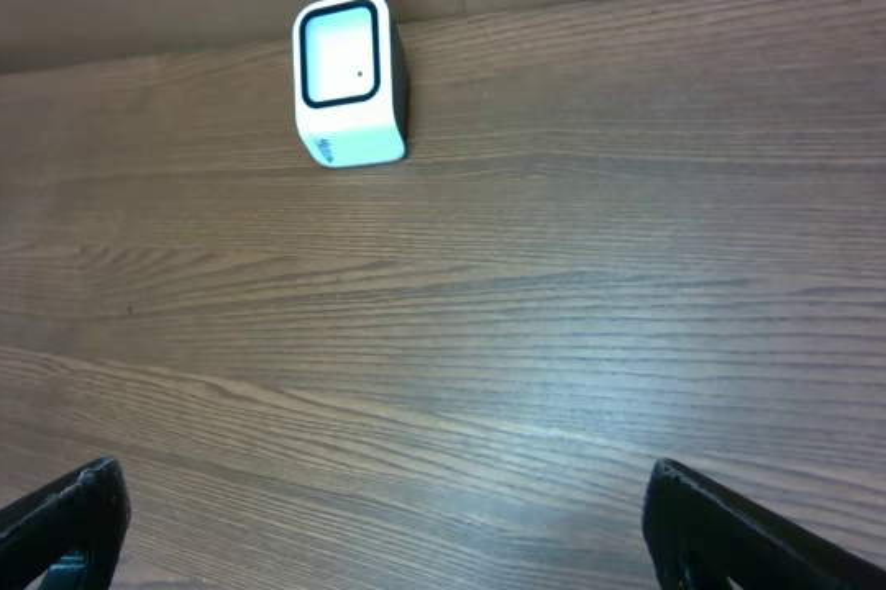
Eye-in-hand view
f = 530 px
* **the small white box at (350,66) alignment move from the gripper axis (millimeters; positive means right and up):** -31, 59
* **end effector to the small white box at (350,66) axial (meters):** 0.41
